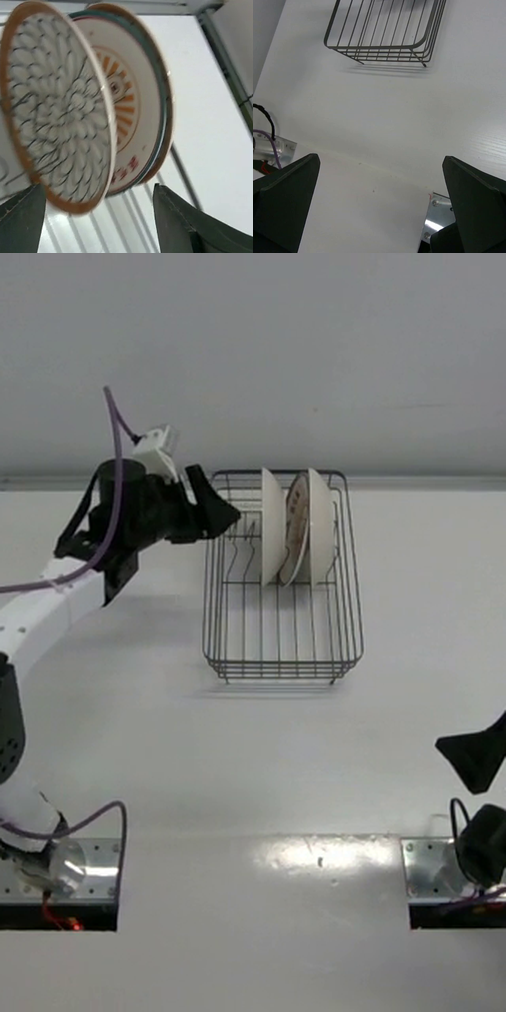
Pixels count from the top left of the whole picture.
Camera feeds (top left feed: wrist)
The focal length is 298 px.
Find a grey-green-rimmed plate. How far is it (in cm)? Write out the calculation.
Position in the image: (144, 116)
Endpoints: (111, 14), (144, 177)
Apparent size = √((144 − 111)² + (177 − 14)²) = 166 px
Actual size ≈ 16.0 cm
Distance from the camera = focal length × actual size ÷ apparent size = 298 × 16.0 ÷ 166 = 28.7 cm
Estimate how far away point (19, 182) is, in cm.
36.5
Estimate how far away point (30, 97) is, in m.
0.33
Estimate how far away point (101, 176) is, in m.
0.26
